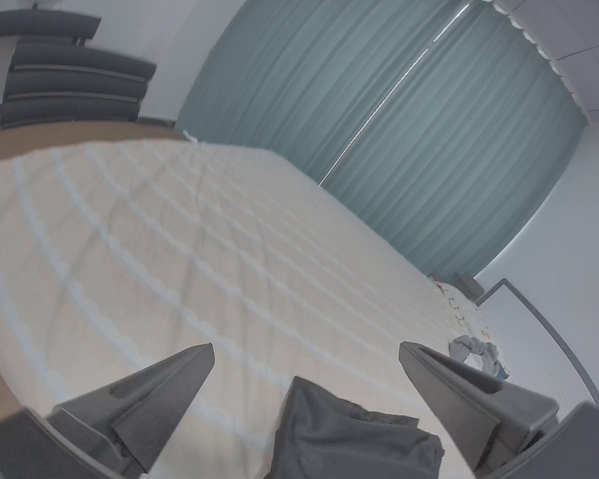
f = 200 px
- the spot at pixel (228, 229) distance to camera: 0.4m
